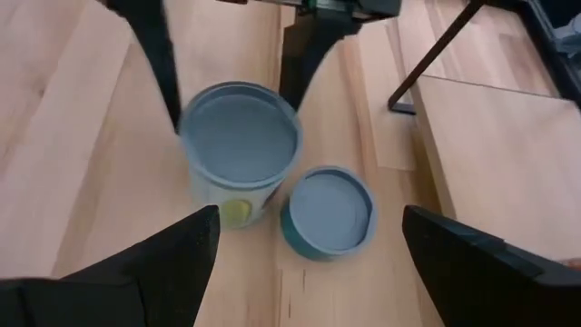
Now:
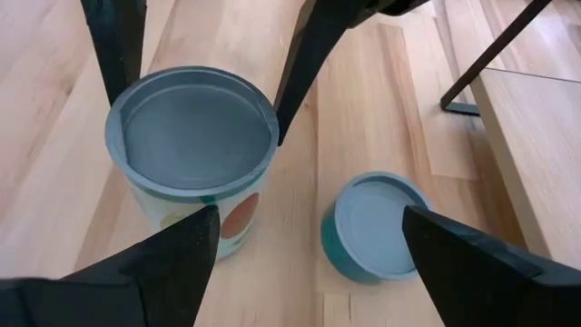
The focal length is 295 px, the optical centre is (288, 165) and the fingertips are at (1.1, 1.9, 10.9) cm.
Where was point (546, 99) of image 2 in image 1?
[471, 103]
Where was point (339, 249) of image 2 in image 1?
[294, 233]
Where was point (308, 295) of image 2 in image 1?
[268, 273]
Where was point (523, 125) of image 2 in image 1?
[449, 126]
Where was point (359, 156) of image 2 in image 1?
[313, 151]
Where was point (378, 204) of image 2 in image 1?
[328, 195]
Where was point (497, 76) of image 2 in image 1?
[432, 83]
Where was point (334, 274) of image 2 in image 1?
[291, 254]
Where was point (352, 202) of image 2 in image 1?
[305, 192]
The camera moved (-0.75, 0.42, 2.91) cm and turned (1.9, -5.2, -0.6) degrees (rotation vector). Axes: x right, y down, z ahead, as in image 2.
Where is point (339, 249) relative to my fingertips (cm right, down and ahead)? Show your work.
Same point in image 1: (294, 233)
Lens distortion: small
Without the rotation = (294, 233) rotated by (-1.9, 5.2, 0.6) degrees = (320, 244)
Parallax in x = 320 - 339 = -19 px
Pixels from centre = 320 - 288 = 32 px
Depth = (focal length * move right - pixels from centre * move ahead) / parallax = (295 * (-0.75) - 32 * 2.91) / (-19) = (-221.25 - 93.12) / (-19) = -314.37 / (-19) = 16.5 cm
Right of the camera = (x - centre x) * depth / focal length = (339 - 288) * 16.5 / 295 = 2.9 cm
Down from the camera = (y - centre y) * depth / focal length = (249 - 165) * 16.5 / 295 = 4.7 cm
Offset = (right, down, depth) - fingertips = (2.9, 4.7, 16.5) - (1.1, 1.9, 10.9) = (1.8, 2.8, 5.6) cm
Between the fingers? no
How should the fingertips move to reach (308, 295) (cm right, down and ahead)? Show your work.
Same point in image 1: (268, 273)
Lens distortion: small
Without the rotation = (268, 273) rotated by (-1.9, 5.2, 0.6) degrees = (294, 284)
Parallax in x = 294 - 308 = -14 px
Pixels from centre = 294 - 288 = 6 px
Depth = (focal length * move right - pixels from centre * move ahead) / parallax = (295 * (-0.75) - 6 * 2.91) / (-14) = (-221.25 - 17.46) / (-14) = -238.71 / (-14) = 17.1 cm
Right of the camera = (x - centre x) * depth / focal length = (308 - 288) * 17.1 / 295 = 1.2 cm
Down from the camera = (y - centre y) * depth / focal length = (295 - 165) * 17.1 / 295 = 7.5 cm
Offset = (right, down, depth) - fingertips = (1.2, 7.5, 17.1) - (1.1, 1.9, 10.9) = (0.1, 5.6, 6.2) cm
Between the fingers? no
